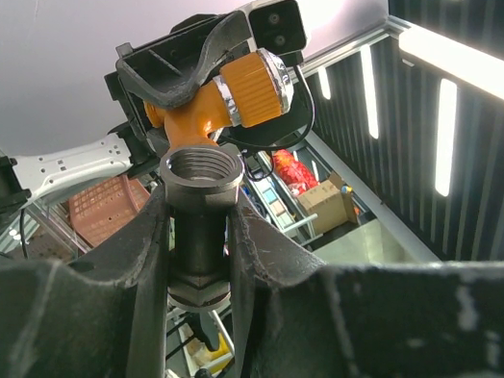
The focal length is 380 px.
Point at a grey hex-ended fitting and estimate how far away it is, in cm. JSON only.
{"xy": [197, 185], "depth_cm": 10.9}
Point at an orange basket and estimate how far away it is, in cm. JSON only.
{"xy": [105, 207], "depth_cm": 92.8}
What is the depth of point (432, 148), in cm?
336.4
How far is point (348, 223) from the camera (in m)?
4.613
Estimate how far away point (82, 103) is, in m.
0.793
